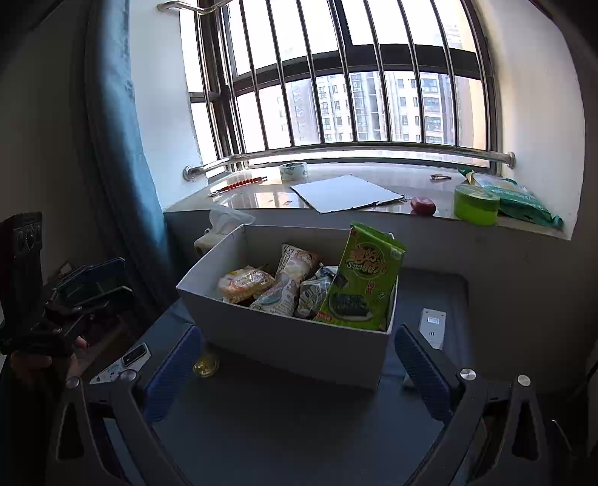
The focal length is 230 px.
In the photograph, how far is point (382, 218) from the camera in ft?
1.434

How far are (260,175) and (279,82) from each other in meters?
0.413

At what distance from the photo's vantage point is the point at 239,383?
275mm

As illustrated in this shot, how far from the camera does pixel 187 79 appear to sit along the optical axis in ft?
2.417

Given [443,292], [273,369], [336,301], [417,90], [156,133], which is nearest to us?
[336,301]

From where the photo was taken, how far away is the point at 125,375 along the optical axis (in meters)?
0.057

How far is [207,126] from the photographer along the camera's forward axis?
91.9 cm

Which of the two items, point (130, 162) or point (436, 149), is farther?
point (436, 149)

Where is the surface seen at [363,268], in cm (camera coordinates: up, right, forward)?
(-2.8, 7.3, 25.4)

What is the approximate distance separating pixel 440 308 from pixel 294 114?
84.7 cm

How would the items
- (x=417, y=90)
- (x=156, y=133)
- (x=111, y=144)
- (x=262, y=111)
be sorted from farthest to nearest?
(x=262, y=111) → (x=156, y=133) → (x=417, y=90) → (x=111, y=144)

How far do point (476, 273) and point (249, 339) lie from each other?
18.33 inches

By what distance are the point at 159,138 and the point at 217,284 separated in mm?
667

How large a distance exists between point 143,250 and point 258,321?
0.592m

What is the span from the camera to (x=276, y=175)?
0.875m

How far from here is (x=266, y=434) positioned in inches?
8.09

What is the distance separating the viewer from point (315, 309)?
280mm

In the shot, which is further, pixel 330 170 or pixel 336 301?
pixel 330 170

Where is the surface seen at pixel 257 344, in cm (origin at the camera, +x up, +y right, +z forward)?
(-13.0, -5.4, 27.7)

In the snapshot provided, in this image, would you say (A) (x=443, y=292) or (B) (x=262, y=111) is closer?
(A) (x=443, y=292)

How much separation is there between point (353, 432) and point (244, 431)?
132 mm

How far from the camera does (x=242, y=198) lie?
65.3cm

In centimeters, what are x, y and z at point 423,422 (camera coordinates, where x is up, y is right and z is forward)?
(-20.9, 15.0, 18.3)
